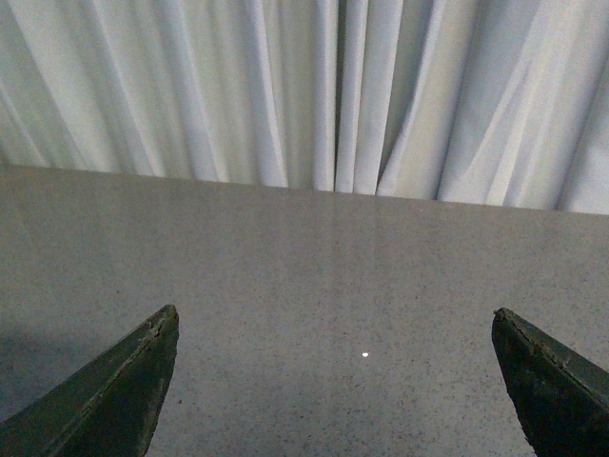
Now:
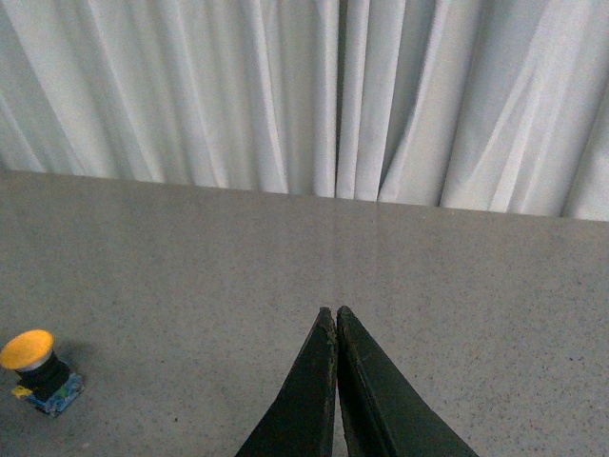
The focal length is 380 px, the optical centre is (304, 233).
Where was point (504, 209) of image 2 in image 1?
[500, 203]
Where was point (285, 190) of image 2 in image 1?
[285, 185]
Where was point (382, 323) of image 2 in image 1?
[380, 311]
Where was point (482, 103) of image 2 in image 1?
[479, 98]
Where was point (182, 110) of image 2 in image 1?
[183, 105]
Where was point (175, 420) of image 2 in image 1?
[179, 403]
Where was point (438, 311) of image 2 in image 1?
[434, 300]
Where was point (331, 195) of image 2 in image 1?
[330, 189]
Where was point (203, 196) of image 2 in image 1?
[204, 190]
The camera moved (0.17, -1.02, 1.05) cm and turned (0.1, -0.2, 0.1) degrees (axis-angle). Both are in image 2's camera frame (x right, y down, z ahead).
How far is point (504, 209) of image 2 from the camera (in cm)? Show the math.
In image 1: (500, 203)
Lens distortion: small
Corrected for the turn = (500, 203) rotated by (-0.1, 0.2, -0.1) degrees = (502, 203)
Disparity in y = 203 - 209 = -6 px, too small to triangulate
Depth: about 59.6 cm
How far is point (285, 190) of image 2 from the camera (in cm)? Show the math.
In image 1: (285, 185)
Lens distortion: small
Corrected for the turn = (285, 185) rotated by (-0.1, 0.2, -0.1) degrees = (286, 186)
Disparity in y = 186 - 190 = -4 px, too small to triangulate
Depth: about 69.4 cm
